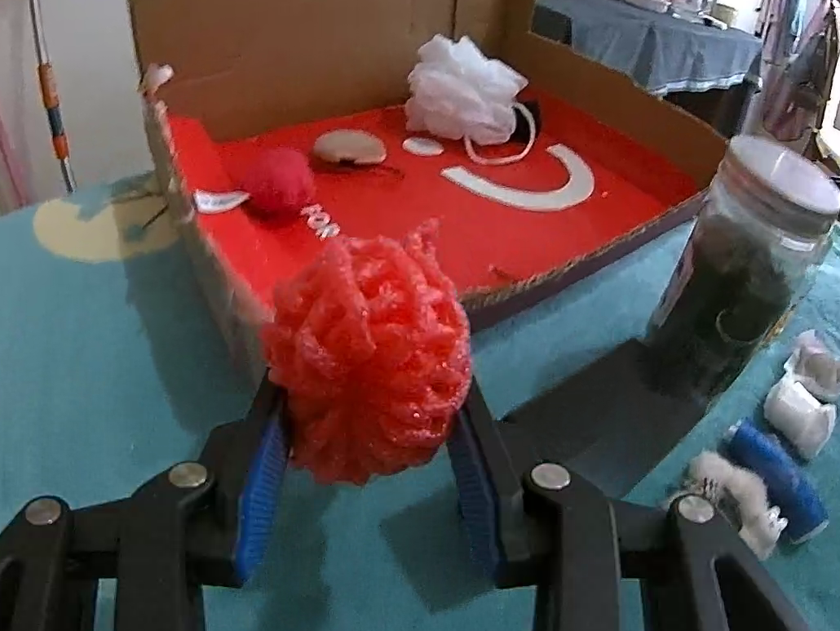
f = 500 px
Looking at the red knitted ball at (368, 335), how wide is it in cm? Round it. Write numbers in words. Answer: four centimetres
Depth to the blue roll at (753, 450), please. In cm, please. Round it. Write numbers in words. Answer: seventeen centimetres
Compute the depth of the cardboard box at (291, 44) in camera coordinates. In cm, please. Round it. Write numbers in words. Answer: thirty-seven centimetres
